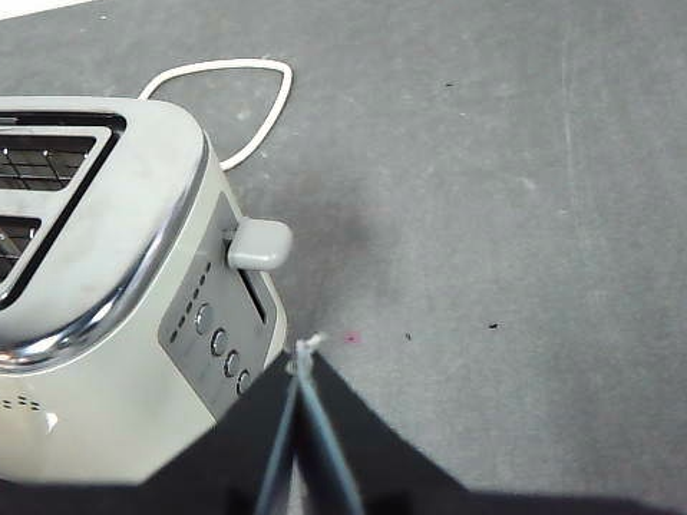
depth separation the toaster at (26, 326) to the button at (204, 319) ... 54mm
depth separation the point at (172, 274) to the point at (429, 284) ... 167mm
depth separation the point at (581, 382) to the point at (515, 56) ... 181mm
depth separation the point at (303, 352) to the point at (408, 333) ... 292mm
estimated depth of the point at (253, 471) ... 83mm
